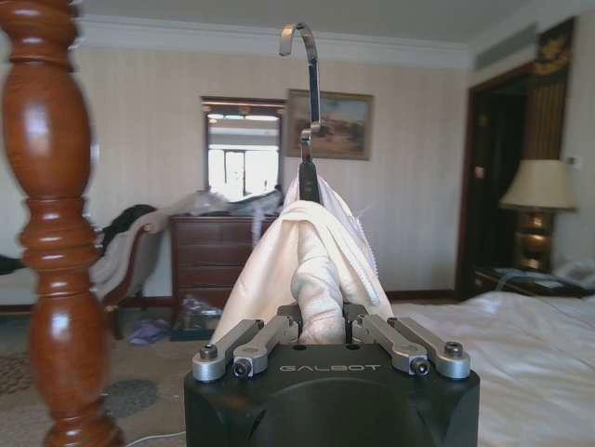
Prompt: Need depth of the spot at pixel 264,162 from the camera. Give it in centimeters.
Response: Looks like 339.3 centimeters.

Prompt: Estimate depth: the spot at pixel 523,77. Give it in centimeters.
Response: I'd say 290.9 centimeters.

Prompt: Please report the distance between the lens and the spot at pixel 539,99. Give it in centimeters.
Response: The depth is 268.3 centimeters.

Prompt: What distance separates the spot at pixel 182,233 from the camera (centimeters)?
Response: 292.9 centimeters or so.

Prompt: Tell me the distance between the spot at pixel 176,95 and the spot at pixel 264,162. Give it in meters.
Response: I get 0.979 meters.

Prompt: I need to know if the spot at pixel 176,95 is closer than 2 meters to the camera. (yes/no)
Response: no

